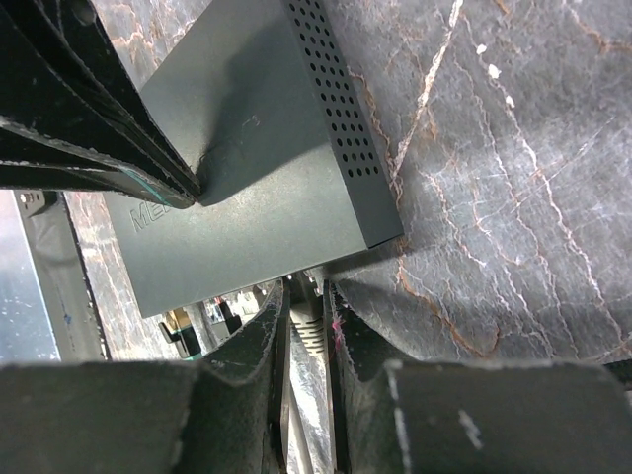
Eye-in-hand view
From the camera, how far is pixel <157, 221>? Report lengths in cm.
19
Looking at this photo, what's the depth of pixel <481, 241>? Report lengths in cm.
12
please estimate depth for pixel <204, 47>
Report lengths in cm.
14
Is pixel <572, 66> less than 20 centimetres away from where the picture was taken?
Yes.
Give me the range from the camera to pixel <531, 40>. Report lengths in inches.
4
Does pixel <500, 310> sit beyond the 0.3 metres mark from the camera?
No.
